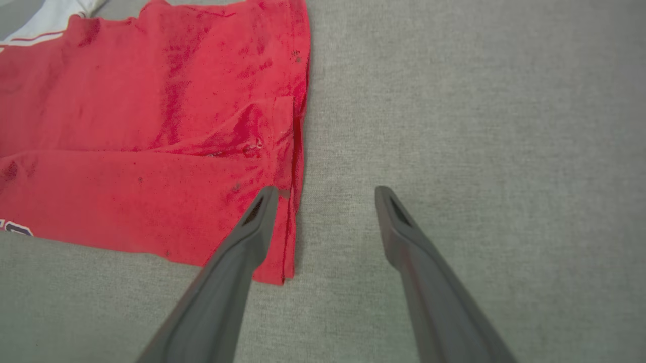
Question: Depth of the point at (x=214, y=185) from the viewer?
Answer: 166 mm

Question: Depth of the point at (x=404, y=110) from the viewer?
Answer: 163 mm

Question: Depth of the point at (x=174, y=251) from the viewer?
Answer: 168 mm

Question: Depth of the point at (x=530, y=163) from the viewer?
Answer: 144 mm

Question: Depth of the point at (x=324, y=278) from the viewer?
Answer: 149 mm

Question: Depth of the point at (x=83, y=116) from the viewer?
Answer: 215 mm

